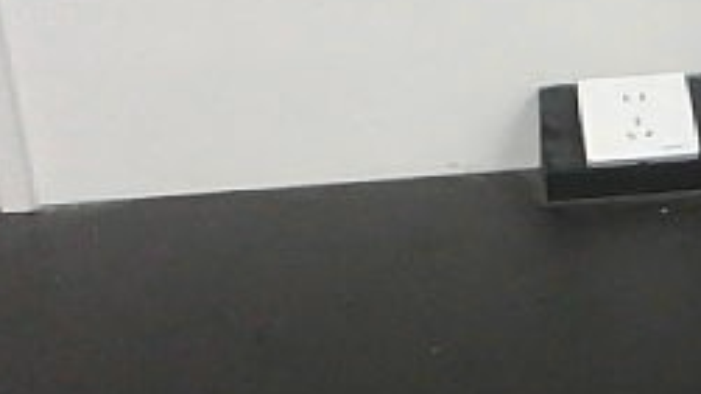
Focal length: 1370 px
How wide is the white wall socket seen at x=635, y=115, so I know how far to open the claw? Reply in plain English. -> To fit around the white wall socket seen at x=635, y=115, the fingers should spread 8.5 centimeters.
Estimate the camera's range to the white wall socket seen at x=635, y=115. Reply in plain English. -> The white wall socket seen at x=635, y=115 appears at a camera distance of 105.7 centimeters.
